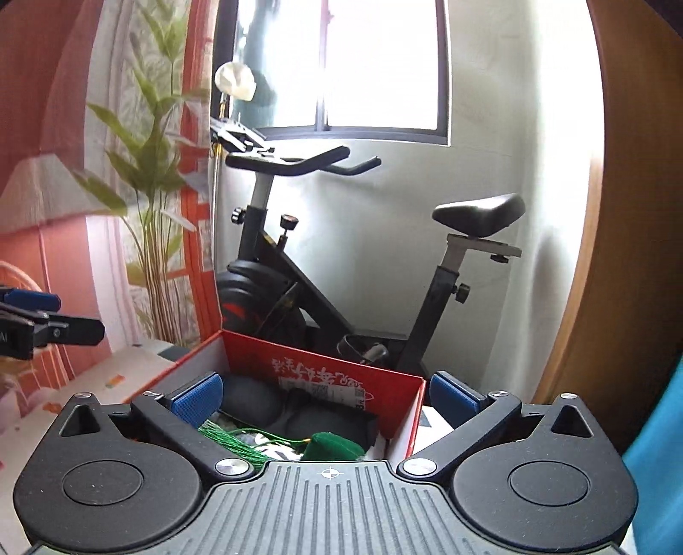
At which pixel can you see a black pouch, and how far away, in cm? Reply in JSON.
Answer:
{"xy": [256, 399], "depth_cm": 39.2}

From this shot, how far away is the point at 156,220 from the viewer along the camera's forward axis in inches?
25.85

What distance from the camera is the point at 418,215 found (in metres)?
1.04

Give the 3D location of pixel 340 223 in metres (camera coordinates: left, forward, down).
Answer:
(-0.043, 1.147, -0.275)

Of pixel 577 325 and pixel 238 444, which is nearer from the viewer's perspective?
pixel 238 444

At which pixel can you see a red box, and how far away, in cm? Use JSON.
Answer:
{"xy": [342, 376], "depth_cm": 41.3}

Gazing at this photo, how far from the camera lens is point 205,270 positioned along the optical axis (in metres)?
0.86

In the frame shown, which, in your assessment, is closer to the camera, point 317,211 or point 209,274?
point 209,274

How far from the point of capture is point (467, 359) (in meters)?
1.16

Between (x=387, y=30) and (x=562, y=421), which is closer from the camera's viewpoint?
(x=562, y=421)

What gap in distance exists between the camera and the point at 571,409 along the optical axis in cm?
7.4

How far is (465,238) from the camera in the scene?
2.468ft

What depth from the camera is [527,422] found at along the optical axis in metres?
0.08

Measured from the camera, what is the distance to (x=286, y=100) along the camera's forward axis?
3.968 ft

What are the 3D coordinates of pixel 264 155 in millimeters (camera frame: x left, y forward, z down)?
(180, 825, -404)

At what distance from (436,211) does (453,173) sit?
30.0 cm

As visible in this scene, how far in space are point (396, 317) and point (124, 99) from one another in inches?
43.63

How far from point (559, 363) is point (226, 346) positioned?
585mm

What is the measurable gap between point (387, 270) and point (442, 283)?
0.35 m
